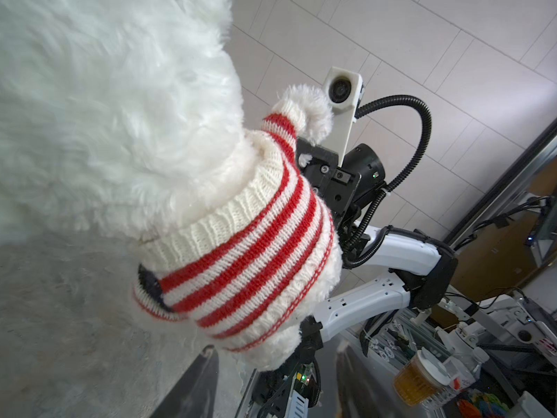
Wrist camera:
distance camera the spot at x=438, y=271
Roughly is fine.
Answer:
39 centimetres.
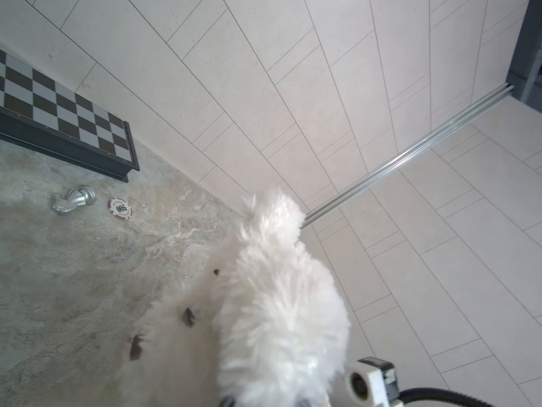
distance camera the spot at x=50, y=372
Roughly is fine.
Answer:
21 centimetres.
